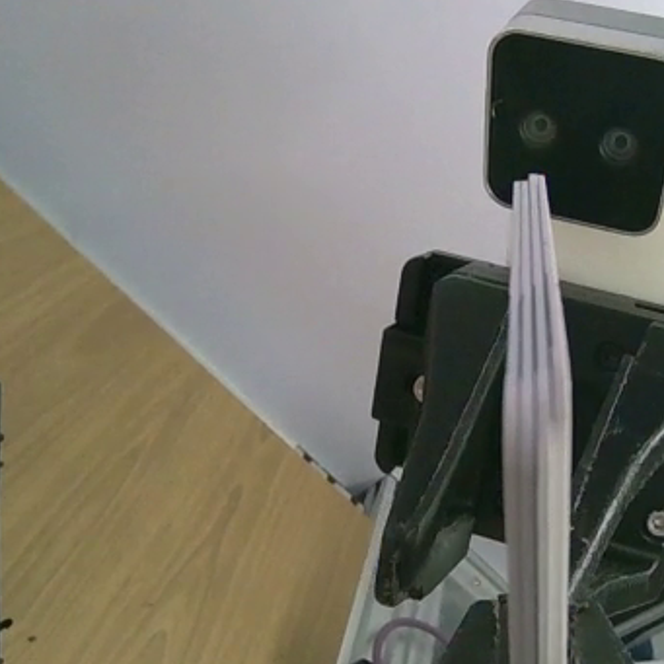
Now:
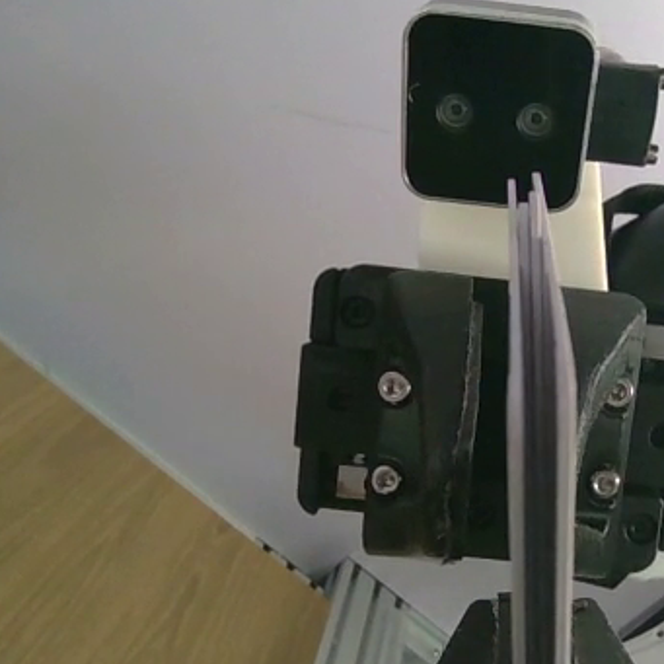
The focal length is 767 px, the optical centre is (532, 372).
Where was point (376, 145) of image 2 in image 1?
[478, 13]
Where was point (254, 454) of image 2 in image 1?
[299, 356]
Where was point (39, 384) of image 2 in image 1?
[71, 257]
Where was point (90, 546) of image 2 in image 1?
[127, 447]
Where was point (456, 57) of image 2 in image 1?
moved
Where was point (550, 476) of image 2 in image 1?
moved
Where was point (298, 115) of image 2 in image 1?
out of view
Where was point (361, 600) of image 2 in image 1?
hidden
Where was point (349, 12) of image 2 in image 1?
out of view
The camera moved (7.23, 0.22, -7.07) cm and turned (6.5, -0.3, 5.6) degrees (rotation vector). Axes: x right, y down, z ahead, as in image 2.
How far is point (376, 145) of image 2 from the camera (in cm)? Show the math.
Match in image 1: (478, 13)
Lens distortion: small
Corrected for the turn = (478, 13) rotated by (-6.5, 0.3, -5.6) degrees = (455, 120)
Disparity in x = 455 - 376 = 79 px
Pixels from centre = 455 - 532 = -77 px
Depth = (focal length * move right - pixels from centre * move ahead) / disparity = (767 * 7.23 - (-77) * (-7.07)) / 79 = (5545.41 - 544.39) / 79 = 5001.02 / 79 = 63.3 cm
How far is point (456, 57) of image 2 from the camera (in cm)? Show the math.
Match in image 1: it moved, so can't triangulate
Depth by eye: about 16.9 cm
